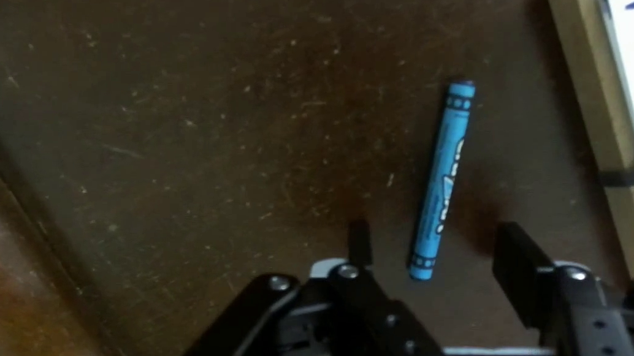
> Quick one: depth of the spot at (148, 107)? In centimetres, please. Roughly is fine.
~16cm.
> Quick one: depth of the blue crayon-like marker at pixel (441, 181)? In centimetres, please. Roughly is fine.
~16cm.
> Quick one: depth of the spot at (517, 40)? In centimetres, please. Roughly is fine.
~15cm.
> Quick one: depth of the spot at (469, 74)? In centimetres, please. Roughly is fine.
~16cm.
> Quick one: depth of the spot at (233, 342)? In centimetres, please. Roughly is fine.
~10cm.
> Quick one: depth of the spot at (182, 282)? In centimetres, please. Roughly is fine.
~18cm.
